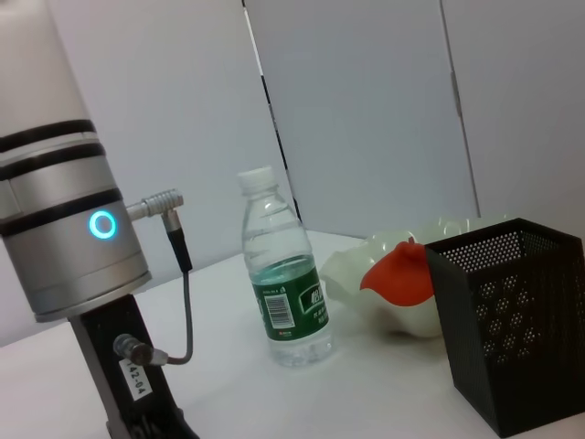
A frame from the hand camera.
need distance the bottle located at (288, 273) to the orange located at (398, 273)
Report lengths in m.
0.098
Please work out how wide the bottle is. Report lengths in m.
0.059
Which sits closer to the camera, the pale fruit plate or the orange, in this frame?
orange
